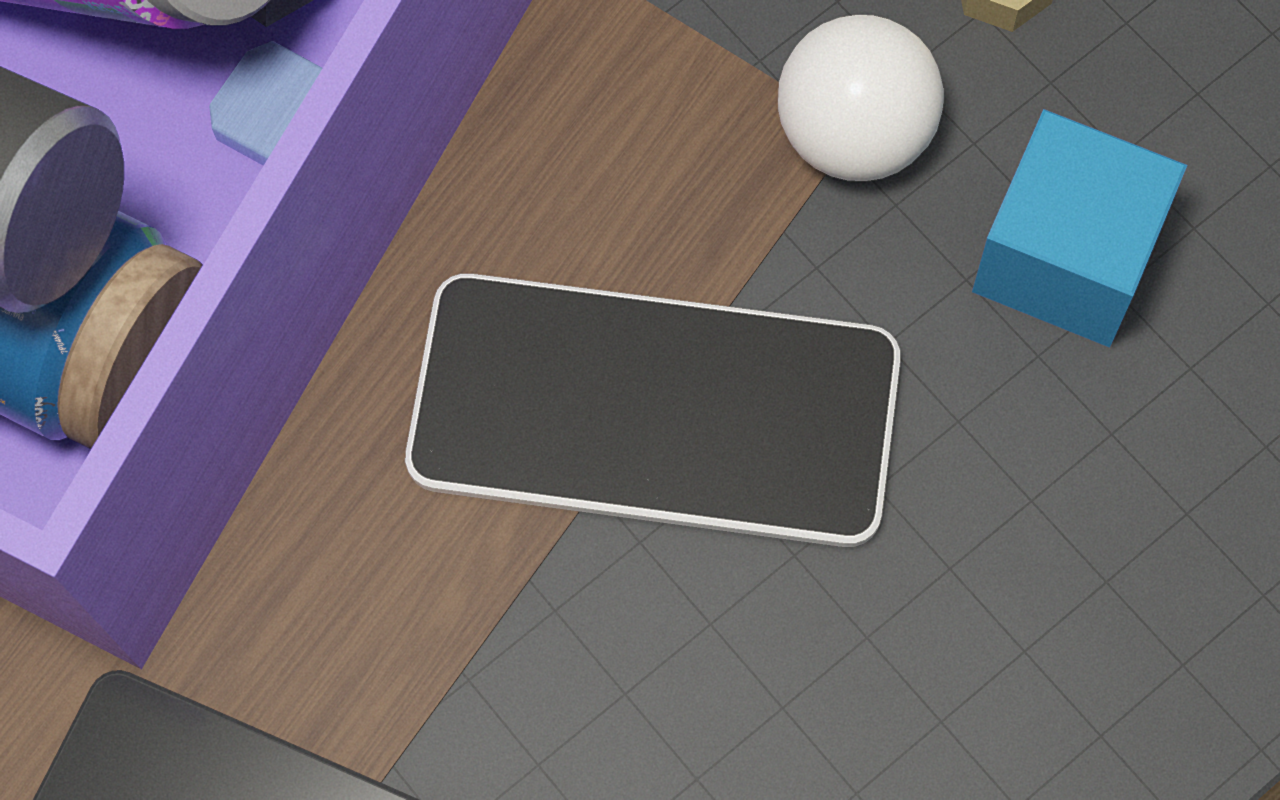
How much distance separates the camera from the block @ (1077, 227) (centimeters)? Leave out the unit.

82.7

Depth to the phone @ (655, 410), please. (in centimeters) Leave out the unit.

85.3

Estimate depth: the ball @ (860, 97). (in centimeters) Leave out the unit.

83.8

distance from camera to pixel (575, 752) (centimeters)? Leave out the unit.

82.6

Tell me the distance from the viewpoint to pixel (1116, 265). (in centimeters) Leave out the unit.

82.2

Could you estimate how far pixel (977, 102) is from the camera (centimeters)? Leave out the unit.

89.8

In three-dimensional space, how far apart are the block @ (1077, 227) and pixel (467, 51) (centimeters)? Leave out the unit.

21.6

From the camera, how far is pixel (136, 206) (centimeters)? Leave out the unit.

88.7

